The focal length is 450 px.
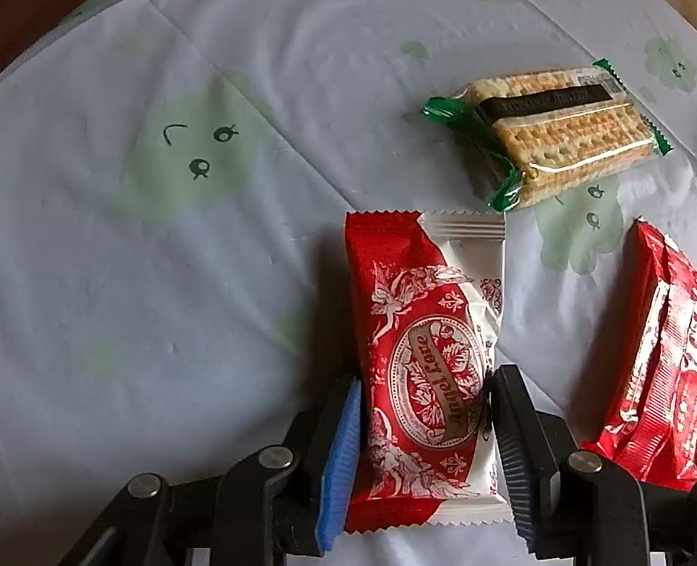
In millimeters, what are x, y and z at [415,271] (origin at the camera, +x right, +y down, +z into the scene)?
(18, -3, 121)

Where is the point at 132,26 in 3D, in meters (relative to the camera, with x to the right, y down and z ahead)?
(-0.100, -0.107, 0.154)

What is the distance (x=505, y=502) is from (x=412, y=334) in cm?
5.4

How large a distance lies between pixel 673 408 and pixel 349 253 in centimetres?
12.4

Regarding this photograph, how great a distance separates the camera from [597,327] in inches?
5.64

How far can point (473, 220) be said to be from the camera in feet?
0.409

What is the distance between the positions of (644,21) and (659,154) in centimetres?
14.0

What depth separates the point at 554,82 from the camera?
156 mm

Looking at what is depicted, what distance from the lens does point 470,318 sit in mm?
115

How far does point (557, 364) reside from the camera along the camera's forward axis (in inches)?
5.38

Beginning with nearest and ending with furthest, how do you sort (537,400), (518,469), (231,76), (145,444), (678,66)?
(518,469) → (145,444) → (537,400) → (231,76) → (678,66)

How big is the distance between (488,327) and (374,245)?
3.9 cm

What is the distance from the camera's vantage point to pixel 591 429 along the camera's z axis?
130 mm

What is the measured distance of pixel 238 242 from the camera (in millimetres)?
133

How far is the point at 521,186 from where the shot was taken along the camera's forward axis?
0.469ft

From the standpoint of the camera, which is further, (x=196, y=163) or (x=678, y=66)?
(x=678, y=66)

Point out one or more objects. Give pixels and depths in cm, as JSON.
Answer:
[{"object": "red foil packet", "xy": [671, 368], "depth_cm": 12.6}, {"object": "white cloud-print tablecloth", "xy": [215, 57], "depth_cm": 15.4}, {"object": "green-ended cracker pack", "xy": [548, 129], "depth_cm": 14.7}]

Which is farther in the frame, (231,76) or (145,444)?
(231,76)
